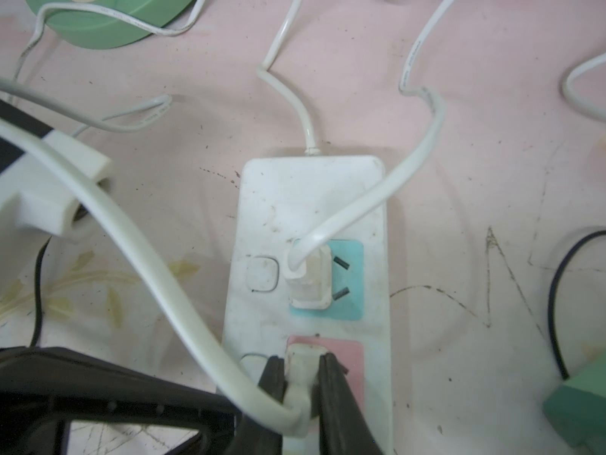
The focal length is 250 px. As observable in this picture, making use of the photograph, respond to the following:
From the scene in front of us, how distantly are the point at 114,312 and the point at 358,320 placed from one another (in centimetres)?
15.3

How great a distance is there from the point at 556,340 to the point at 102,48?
1.234 feet

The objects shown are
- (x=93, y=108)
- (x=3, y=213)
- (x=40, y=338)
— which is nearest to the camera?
(x=3, y=213)

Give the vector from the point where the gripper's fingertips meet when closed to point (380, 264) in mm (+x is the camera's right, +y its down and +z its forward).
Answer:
(38, -33, 27)

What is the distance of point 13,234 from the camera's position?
0.078m

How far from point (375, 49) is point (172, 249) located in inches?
7.52

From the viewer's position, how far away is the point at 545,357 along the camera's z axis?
0.126 m

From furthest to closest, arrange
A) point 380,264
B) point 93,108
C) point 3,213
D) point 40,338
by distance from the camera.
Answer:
point 93,108 > point 40,338 > point 380,264 > point 3,213

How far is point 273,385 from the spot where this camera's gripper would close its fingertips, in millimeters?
23

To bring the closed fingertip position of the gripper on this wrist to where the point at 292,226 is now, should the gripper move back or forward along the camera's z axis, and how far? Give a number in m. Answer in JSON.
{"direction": "forward", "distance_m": 0.036}

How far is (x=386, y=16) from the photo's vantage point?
18.8cm

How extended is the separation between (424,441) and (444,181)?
5.00 inches

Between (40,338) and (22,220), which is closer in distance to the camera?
(22,220)

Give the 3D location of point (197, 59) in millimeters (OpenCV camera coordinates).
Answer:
(-86, -127, 204)

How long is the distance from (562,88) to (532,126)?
0.030 m

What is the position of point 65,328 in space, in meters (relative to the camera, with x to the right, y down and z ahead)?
(-0.155, 0.061, 0.163)

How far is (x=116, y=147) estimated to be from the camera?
194 millimetres

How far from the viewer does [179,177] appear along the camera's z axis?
0.179m

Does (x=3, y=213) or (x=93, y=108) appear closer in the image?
(x=3, y=213)

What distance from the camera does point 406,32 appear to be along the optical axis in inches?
7.15

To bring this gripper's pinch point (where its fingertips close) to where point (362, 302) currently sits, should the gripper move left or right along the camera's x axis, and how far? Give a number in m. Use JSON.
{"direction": "right", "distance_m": 0.029}

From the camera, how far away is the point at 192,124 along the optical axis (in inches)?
7.41

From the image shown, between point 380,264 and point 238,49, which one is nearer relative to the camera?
point 380,264

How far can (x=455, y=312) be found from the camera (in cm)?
13.5

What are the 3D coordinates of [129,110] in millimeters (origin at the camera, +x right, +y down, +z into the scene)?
(-139, -87, 200)

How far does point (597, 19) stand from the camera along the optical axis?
0.166m
